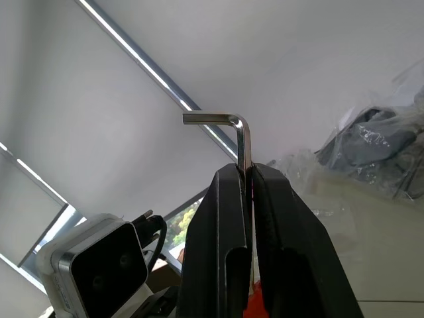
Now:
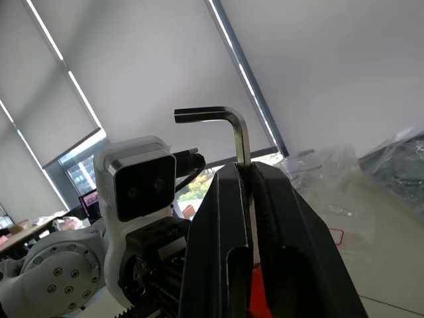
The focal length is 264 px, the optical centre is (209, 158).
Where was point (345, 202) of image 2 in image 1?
[319, 203]
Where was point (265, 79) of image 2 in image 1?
[209, 107]
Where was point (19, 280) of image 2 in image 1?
out of view
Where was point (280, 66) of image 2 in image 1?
[218, 92]
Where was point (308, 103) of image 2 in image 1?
[256, 117]
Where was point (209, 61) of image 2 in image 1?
[152, 107]
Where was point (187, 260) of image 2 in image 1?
on the gripper
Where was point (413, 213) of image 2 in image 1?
[379, 195]
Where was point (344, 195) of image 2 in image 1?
[316, 196]
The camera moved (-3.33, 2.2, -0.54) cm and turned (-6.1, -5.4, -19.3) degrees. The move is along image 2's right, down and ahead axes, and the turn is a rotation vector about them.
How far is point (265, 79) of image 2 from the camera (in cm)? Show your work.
Match in image 1: (209, 107)
Lens distortion: small
Without the rotation = (209, 107) rotated by (6.1, 5.4, 19.3) degrees = (256, 84)
Shift in x = 256 - 265 = -9 px, too small to triangulate
Depth by eye ≈ 90.1 cm
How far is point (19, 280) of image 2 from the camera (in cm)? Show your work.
Match in image 1: out of view, so can't triangulate
Depth by eye ≈ 18.8 cm
